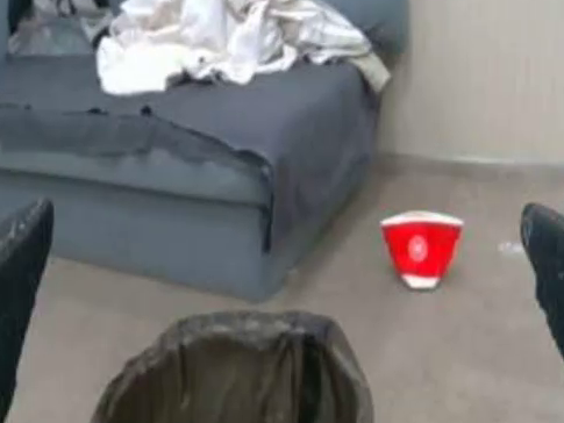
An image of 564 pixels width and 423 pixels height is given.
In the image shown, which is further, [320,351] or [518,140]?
[518,140]

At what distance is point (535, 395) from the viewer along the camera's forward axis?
908 millimetres

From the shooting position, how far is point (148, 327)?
3.704ft

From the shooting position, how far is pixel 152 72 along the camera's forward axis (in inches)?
52.10

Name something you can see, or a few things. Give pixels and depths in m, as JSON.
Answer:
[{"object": "red-and-white paper bowl", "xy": [421, 248], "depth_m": 1.151}]

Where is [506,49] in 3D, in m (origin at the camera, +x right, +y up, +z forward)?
(0.580, 0.315, 1.555)

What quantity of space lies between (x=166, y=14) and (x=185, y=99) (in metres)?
0.334

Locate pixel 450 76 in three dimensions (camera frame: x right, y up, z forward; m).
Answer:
(0.458, 0.276, 1.623)

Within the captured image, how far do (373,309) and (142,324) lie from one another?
45.9 cm

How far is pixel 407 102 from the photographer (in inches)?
66.45

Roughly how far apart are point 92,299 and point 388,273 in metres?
0.641

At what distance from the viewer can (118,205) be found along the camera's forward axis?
1.248 meters

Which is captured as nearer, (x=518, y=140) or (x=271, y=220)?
(x=271, y=220)

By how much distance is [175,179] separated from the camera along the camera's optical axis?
1.134 meters

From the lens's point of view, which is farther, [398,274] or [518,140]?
[518,140]

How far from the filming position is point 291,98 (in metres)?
1.206

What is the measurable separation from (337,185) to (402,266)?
0.241 meters

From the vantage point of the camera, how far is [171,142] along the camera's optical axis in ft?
3.656
